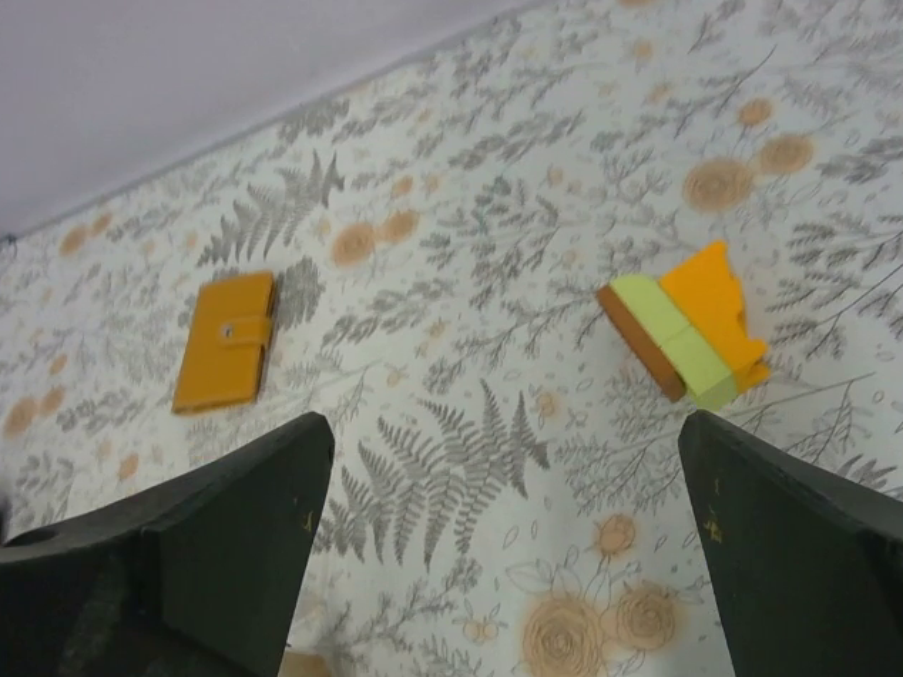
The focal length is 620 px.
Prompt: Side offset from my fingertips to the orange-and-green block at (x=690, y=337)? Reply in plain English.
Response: From here, 8.8 centimetres to the right.

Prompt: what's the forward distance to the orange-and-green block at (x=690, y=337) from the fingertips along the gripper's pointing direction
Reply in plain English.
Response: About 11.3 centimetres.

